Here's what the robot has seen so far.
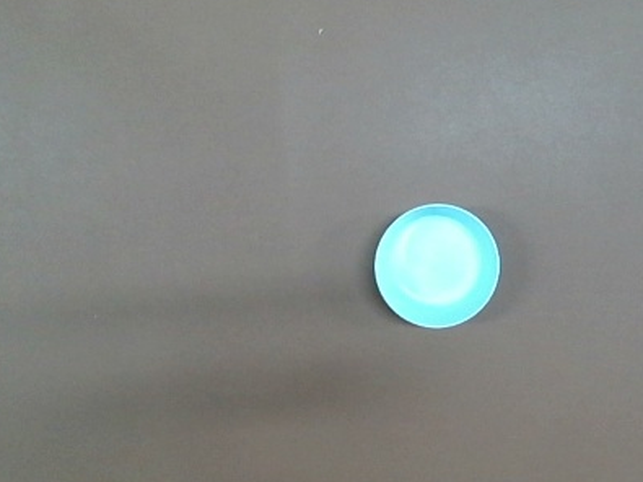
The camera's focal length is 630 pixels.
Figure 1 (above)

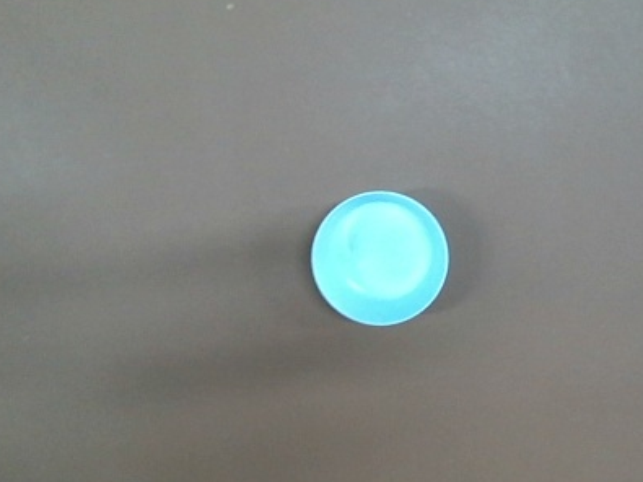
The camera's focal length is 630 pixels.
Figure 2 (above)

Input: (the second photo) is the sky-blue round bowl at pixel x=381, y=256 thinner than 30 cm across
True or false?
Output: True.
